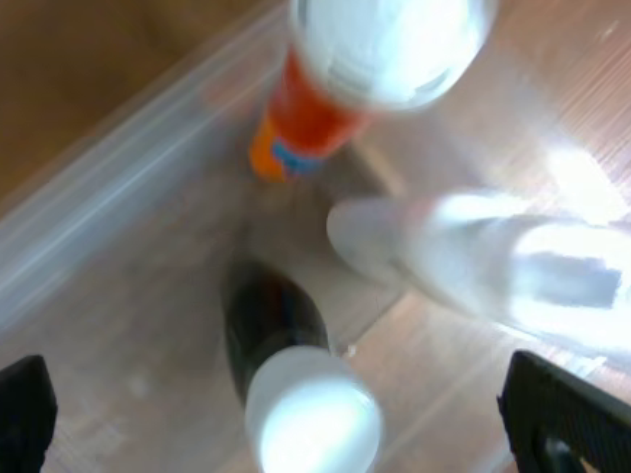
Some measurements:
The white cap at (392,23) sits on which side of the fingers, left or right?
Right

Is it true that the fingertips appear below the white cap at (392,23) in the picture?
Yes

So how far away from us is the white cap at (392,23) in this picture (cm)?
8.2 cm

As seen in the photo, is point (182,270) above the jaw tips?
Yes

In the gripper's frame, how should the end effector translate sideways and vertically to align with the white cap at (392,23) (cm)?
2.0 cm right, 6.6 cm up

